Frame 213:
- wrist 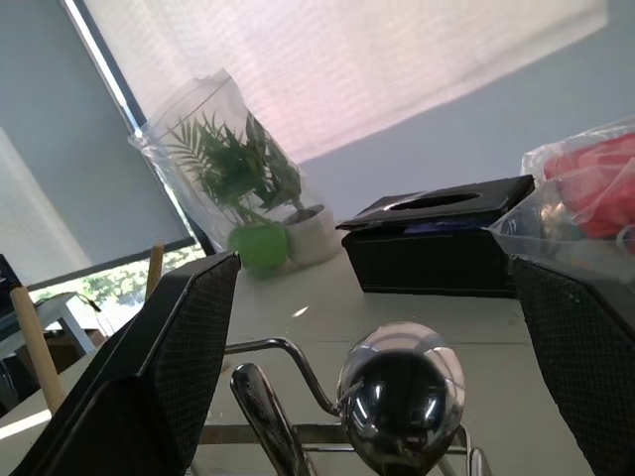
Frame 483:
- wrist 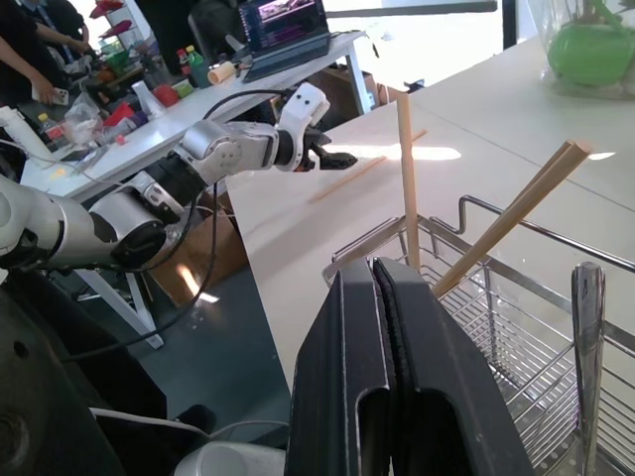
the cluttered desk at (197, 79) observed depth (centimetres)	144.9
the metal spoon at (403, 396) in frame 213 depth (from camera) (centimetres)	9.9
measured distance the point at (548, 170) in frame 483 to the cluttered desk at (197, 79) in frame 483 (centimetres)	149.9
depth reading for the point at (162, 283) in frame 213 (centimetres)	7.6
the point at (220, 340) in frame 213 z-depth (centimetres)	8.7
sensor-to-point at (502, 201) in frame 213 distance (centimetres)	37.0
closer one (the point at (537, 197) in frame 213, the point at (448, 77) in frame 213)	point at (537, 197) in frame 213
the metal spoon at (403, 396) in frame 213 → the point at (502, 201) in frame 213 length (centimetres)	32.1
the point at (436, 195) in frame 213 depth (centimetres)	47.5
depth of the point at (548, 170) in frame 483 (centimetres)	16.6
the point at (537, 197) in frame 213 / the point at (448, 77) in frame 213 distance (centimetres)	58.0
